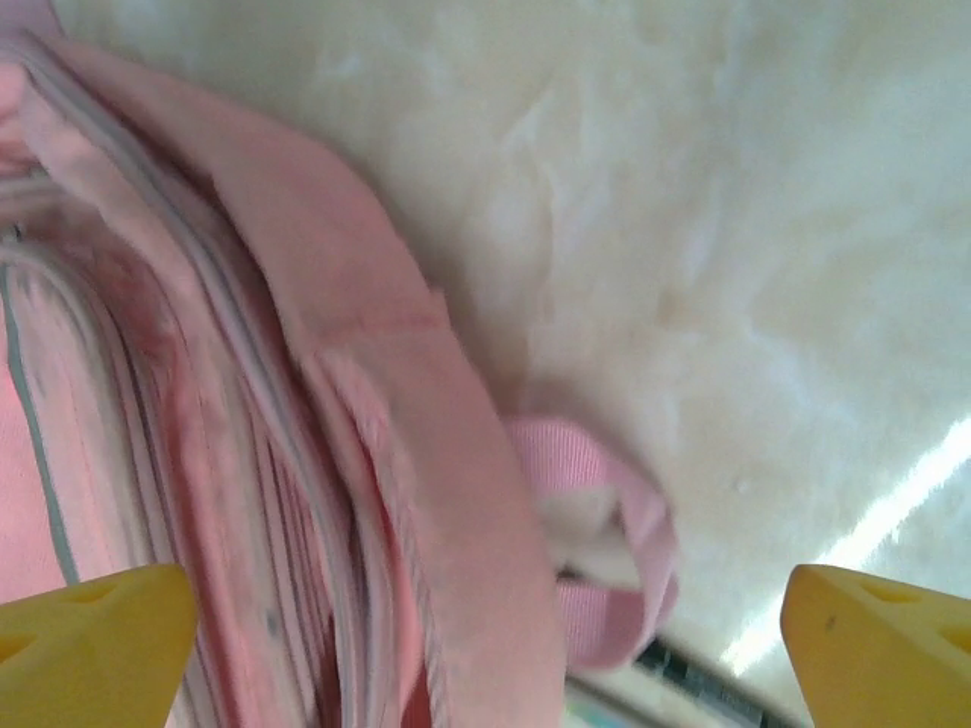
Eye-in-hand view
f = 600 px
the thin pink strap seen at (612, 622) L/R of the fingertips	right
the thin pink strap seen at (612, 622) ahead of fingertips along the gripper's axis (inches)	3.0
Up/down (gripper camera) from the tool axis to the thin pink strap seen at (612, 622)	down
